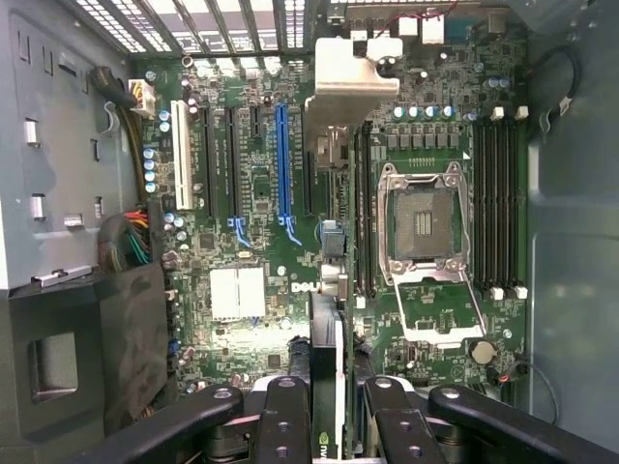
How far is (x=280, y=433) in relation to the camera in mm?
80

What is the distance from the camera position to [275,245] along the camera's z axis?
12.61 inches

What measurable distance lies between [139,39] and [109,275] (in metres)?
0.172

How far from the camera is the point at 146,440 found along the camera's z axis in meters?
0.078

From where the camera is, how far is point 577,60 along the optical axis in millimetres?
260

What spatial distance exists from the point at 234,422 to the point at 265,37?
269 mm

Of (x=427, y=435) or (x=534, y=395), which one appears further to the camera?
(x=534, y=395)

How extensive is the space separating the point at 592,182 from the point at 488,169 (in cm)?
7.8

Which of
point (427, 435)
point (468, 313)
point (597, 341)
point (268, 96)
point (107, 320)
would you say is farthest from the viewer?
point (468, 313)

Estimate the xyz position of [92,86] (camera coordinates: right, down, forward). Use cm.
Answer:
(-14.5, -10.1, 25.3)

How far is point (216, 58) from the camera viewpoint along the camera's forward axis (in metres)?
0.309

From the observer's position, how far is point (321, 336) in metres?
0.135

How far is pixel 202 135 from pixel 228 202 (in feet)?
0.191

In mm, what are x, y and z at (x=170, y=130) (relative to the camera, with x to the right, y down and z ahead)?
(-112, -87, 309)

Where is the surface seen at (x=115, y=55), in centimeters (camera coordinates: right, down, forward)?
(-14.6, -13.7, 28.5)

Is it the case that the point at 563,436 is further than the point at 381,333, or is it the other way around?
the point at 381,333

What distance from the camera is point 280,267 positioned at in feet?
1.050

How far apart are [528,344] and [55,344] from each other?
1.150ft

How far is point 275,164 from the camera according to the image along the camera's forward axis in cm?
31.6

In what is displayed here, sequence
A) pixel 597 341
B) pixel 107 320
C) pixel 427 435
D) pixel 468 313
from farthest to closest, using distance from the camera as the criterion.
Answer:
pixel 468 313, pixel 597 341, pixel 107 320, pixel 427 435

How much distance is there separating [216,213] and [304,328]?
122 millimetres

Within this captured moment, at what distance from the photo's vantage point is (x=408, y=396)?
106 millimetres

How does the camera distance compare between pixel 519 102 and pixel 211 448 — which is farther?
pixel 519 102
